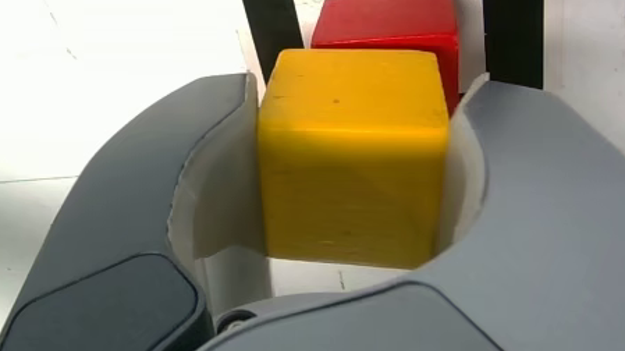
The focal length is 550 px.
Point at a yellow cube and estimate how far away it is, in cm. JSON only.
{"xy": [352, 121], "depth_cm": 11.0}
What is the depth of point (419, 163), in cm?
10.6
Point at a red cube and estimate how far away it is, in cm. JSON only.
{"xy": [411, 18], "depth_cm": 15.6}
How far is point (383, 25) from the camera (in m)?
0.16
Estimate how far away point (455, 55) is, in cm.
14.6
